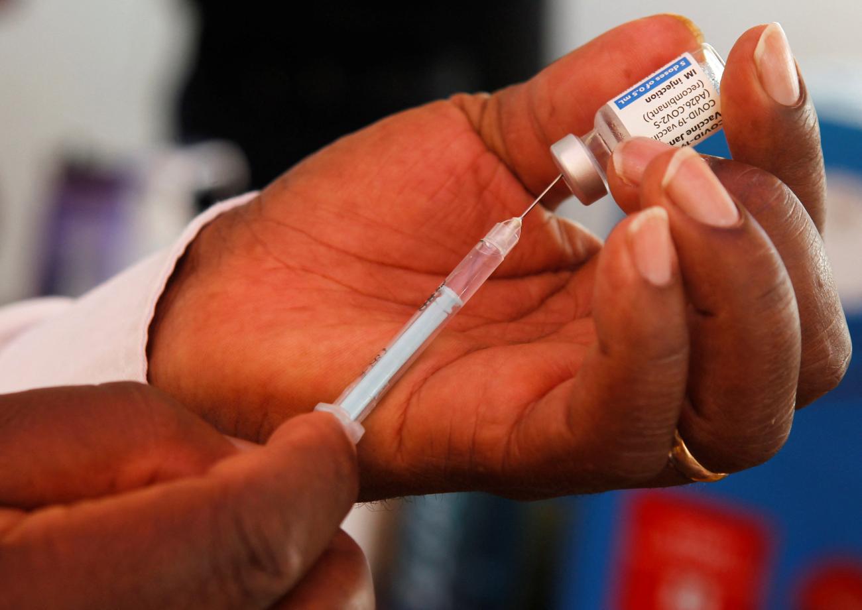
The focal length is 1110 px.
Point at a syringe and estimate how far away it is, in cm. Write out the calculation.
Pixel: (426, 323)
Edge pixels: (341, 419), (557, 176)
Size in the image = √((557 − 341)² + (419 − 176)²) = 325 px
True size ≈ 6.1 cm
Depth = focal length × true size / size in the image = 1110 × 6.1 / 325 = 20.8 cm
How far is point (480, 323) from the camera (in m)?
0.233
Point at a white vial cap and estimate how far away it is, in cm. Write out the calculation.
Pixel: (579, 169)
Edge pixels: (561, 138), (597, 198)
Size in the image = √((597 − 561)² + (198 − 138)²) = 70 px
True size ≈ 1.3 cm
Depth = focal length × true size / size in the image = 1110 × 1.3 / 70 = 20.6 cm
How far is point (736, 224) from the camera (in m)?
0.176
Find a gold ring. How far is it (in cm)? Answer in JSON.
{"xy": [690, 463], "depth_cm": 20.1}
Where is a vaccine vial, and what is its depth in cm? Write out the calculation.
Pixel: (647, 117)
Edge pixels: (563, 175), (723, 66)
Size in the image = √((723 − 563)² + (175 − 66)²) = 194 px
True size ≈ 3.5 cm
Depth = focal length × true size / size in the image = 1110 × 3.5 / 194 = 20.0 cm
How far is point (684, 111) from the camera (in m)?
0.202
